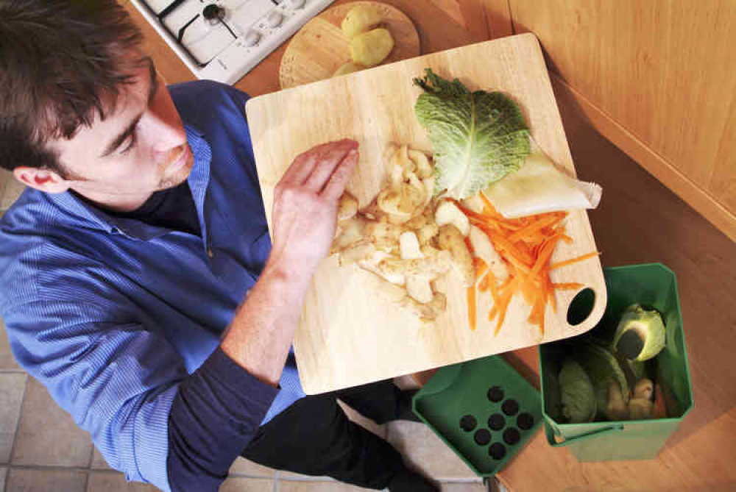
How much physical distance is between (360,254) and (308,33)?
2.39 ft

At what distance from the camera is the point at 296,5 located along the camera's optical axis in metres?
1.49

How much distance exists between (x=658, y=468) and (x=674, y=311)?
393mm

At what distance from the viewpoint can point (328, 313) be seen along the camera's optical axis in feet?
3.49

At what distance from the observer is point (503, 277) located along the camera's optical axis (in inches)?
40.4

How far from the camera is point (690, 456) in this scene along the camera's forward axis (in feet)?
3.66

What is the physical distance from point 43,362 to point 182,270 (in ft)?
1.06

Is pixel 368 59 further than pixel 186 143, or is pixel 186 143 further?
pixel 368 59

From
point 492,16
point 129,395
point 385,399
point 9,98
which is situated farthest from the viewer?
point 385,399

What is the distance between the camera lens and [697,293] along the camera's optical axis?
3.82 feet

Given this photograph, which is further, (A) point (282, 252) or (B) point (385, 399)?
(B) point (385, 399)

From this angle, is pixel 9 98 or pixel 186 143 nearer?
pixel 9 98

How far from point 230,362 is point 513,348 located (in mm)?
528

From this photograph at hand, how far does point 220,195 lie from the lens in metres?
1.24

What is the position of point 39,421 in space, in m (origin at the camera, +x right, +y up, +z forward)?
(-1.50, -0.80, 2.46)

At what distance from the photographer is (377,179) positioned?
1.10 m

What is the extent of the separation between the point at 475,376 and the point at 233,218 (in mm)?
715

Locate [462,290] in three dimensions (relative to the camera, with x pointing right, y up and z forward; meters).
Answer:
(0.18, -0.09, 1.04)

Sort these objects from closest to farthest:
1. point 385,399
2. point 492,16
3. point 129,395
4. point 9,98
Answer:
point 9,98, point 129,395, point 492,16, point 385,399

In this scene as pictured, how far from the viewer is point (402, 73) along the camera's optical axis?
3.69 ft

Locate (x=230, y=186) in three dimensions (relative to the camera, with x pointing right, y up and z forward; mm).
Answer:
(-325, 140, 1268)

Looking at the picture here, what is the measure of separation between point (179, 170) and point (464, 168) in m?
0.57

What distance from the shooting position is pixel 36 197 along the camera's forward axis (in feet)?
3.68
